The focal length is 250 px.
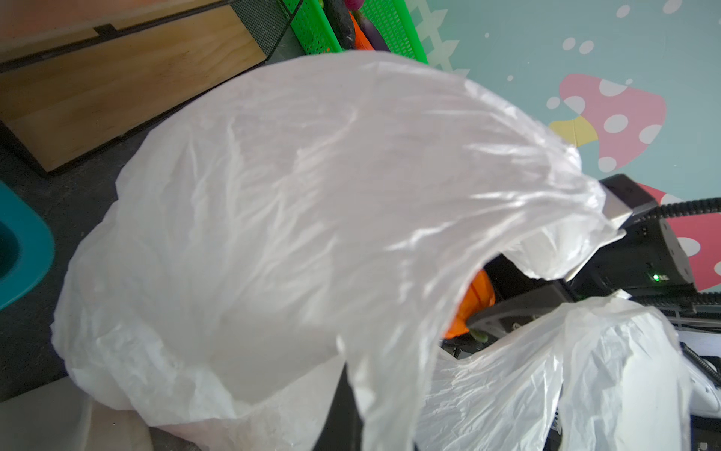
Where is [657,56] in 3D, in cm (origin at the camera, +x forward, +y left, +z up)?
(40.3, -46.9, 24.3)

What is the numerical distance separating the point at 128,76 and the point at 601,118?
0.737 meters

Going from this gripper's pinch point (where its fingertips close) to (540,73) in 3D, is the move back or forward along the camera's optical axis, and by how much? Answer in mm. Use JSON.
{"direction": "forward", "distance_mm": 402}

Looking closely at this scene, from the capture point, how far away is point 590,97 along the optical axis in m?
0.471

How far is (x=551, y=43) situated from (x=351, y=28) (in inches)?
14.77

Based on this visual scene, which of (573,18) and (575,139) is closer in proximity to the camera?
(573,18)

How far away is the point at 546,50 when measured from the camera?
475 millimetres

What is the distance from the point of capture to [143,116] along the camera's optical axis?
282 millimetres

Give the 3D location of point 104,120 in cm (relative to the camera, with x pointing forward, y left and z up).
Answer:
(25.9, 26.9, 9.4)

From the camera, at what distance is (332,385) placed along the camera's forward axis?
93mm

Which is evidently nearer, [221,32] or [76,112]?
[76,112]

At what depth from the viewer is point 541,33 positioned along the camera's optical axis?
0.467m

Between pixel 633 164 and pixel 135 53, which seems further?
pixel 633 164

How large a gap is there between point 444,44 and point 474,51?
0.070 meters

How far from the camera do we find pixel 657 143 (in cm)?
45.1

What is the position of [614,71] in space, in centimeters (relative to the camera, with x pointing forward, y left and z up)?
(43.7, -43.4, 23.8)

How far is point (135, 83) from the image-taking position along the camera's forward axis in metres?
0.279

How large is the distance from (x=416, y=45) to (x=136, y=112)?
504 millimetres

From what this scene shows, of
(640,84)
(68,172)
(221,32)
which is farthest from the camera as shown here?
(640,84)

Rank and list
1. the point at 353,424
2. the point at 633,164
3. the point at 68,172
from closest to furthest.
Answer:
the point at 353,424
the point at 68,172
the point at 633,164

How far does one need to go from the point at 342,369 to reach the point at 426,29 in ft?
2.234

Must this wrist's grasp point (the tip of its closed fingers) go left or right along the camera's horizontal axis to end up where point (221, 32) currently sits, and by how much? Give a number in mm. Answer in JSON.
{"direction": "left", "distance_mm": 200}

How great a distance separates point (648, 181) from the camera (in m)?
0.483

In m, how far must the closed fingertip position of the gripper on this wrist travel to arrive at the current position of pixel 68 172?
0.337

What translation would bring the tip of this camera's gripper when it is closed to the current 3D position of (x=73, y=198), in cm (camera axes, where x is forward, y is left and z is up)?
(14.9, 28.3, 6.8)

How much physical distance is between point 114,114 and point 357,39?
0.423 m

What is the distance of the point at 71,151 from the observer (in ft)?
0.790
